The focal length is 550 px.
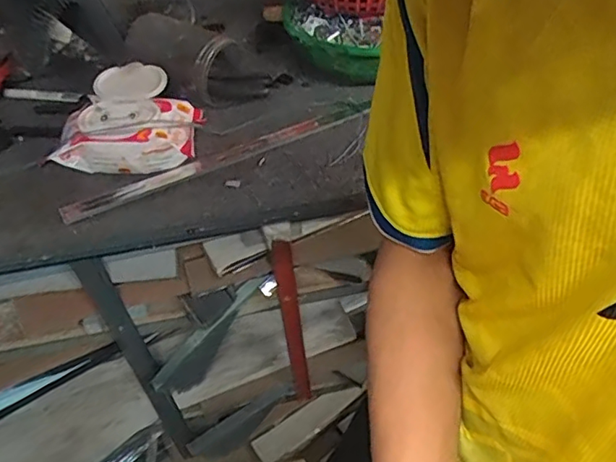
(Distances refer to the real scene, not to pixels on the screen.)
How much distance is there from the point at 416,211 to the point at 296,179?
0.280 m

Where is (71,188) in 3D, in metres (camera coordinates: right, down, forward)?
(-0.267, -0.048, 0.625)

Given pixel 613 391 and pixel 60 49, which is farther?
pixel 60 49

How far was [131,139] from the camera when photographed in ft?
2.057

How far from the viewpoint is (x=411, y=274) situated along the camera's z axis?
418 mm

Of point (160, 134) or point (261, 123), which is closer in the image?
point (160, 134)

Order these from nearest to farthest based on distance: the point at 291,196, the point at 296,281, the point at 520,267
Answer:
the point at 520,267
the point at 291,196
the point at 296,281

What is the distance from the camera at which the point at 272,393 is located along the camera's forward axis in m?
1.043

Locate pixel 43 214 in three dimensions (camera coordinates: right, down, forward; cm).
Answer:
(-28.7, -1.8, 60.1)

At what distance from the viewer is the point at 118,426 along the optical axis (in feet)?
3.263

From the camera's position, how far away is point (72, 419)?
0.970m

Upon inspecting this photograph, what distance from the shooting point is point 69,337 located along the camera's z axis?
31.28 inches

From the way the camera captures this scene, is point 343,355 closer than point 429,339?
No

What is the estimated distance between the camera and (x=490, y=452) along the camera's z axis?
399 millimetres

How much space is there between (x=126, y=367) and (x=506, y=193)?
836 mm

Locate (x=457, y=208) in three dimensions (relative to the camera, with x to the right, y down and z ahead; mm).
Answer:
(92, -14, 341)

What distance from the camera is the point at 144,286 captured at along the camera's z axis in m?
0.756

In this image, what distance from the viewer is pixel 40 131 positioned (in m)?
0.709

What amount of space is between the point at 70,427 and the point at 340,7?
825 mm

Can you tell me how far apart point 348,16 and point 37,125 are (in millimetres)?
429

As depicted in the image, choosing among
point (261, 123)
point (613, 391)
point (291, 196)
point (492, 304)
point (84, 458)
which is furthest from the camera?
point (84, 458)

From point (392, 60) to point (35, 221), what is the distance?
1.416 ft

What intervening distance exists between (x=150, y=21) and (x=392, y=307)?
1.770 feet
